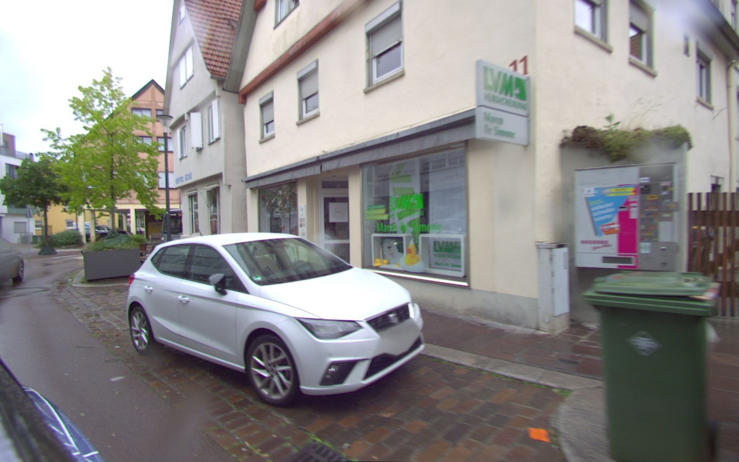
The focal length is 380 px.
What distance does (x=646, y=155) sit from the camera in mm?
4648

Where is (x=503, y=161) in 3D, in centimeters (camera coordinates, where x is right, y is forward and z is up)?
(189, 521, 89)

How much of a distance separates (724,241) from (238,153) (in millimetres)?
13066

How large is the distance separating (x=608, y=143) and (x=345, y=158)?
183 inches

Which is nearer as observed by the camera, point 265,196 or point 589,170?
point 589,170

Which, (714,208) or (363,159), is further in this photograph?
(363,159)

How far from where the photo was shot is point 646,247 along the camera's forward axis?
4466 mm

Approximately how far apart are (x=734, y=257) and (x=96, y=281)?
14769mm

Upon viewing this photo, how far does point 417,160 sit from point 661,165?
373 centimetres

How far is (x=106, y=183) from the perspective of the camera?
1206cm

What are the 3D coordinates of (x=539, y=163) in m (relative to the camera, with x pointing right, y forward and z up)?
(2.20, 4.81, 0.81)

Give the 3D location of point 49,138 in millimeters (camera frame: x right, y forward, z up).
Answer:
(-9503, 11607, 2689)

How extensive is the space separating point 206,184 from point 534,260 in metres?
14.1

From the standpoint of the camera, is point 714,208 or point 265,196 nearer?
point 714,208

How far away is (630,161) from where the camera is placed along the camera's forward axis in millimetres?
4744

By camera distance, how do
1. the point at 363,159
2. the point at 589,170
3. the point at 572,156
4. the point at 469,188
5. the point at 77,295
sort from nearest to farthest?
the point at 589,170 → the point at 572,156 → the point at 469,188 → the point at 363,159 → the point at 77,295

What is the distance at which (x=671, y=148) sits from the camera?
15.0ft

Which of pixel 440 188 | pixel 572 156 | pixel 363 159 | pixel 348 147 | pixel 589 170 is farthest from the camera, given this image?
pixel 348 147

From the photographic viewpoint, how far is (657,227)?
14.5ft

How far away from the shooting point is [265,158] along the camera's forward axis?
1195 centimetres

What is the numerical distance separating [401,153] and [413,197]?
0.77 m

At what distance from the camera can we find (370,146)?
23.7ft

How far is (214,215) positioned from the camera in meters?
15.9
